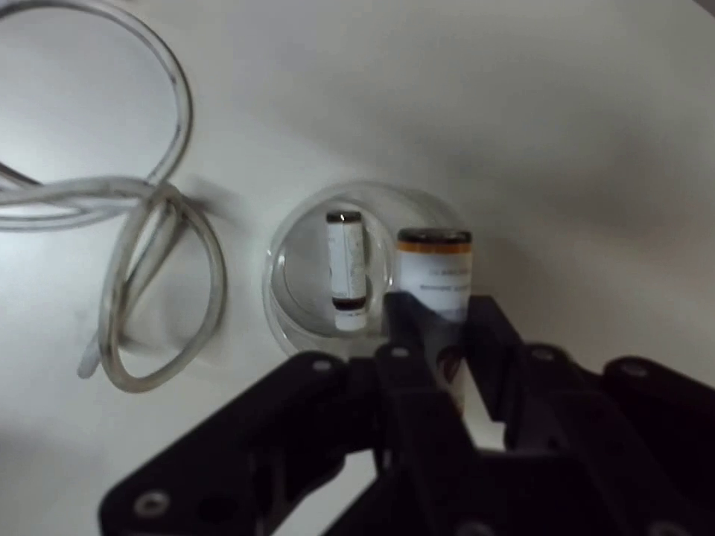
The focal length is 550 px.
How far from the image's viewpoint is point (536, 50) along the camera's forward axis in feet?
1.337

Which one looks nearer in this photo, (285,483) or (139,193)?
(285,483)

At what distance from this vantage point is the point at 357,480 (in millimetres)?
419

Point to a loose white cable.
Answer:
[110, 190]

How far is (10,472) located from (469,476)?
367 millimetres

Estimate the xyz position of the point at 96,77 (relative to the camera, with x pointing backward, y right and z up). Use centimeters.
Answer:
(-32.4, -15.7, 11.4)

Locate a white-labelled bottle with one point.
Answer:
[434, 273]

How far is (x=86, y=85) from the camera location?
1.060 feet

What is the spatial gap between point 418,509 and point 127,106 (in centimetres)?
32.3

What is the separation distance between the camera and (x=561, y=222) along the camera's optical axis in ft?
1.429

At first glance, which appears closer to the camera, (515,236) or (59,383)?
(59,383)

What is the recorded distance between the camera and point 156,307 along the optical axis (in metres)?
0.353

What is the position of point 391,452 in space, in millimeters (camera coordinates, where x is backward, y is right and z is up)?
(-104, 6, -35)

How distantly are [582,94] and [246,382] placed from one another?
1.088 feet

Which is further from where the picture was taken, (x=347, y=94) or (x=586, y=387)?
(x=347, y=94)

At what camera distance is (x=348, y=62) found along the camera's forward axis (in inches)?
14.47

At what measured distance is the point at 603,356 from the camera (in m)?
0.467

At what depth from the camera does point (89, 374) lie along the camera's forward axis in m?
0.338

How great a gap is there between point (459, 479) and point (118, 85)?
1.075 ft
